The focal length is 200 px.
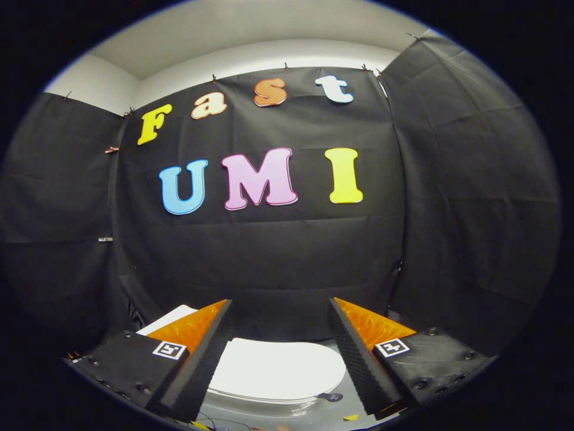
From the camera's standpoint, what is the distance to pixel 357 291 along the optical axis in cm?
84.8

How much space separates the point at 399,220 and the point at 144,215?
1.392 m

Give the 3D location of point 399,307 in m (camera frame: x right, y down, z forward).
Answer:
(0.621, 0.566, 0.822)

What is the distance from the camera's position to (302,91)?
91.1 centimetres

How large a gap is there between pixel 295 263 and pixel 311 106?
93.2 cm

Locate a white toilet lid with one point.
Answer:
(277, 368)

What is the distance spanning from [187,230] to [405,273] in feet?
3.773

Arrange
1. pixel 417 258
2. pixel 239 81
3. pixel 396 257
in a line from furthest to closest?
pixel 239 81 → pixel 396 257 → pixel 417 258

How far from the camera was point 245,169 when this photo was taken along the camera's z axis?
892 millimetres

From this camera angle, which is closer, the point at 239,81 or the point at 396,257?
the point at 396,257

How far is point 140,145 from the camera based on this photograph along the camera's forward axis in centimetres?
97.0

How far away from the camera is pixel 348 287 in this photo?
0.847m

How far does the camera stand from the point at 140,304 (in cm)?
90.2

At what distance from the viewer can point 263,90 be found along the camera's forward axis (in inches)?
36.55

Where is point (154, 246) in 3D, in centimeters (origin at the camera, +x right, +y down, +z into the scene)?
(-75.2, 19.7, 91.6)

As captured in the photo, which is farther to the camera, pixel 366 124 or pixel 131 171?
pixel 131 171

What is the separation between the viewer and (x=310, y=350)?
523 millimetres

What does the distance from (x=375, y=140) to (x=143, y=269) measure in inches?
61.65
